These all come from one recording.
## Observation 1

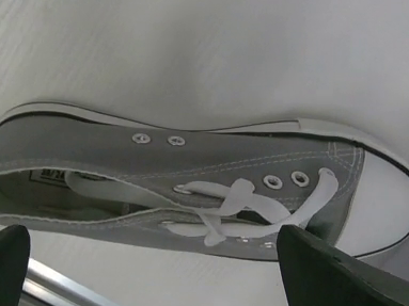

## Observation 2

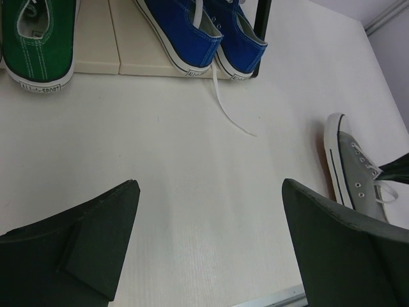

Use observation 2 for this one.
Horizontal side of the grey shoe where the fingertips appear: left
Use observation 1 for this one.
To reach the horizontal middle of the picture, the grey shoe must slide right.
